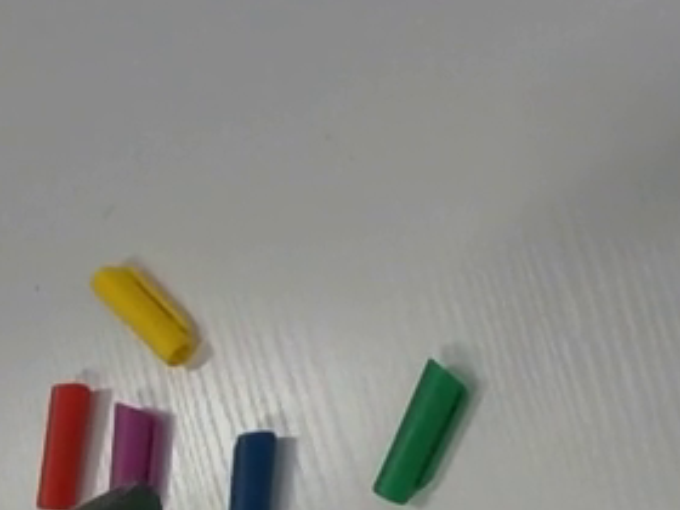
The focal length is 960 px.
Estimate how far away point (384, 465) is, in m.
0.277
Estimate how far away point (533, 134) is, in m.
0.284
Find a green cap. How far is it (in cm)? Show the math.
Location: (409, 469)
Edge pixels: (395, 501), (451, 372)
Span in the image = √((451 − 395)² + (501 − 372)²) = 141 px
True span ≈ 4.0 cm
Distance from the camera = focal length × true span / span in the image = 960 × 4.0 / 141 = 27.2 cm
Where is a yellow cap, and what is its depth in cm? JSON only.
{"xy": [122, 287], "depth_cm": 30.8}
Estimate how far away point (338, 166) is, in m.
0.301
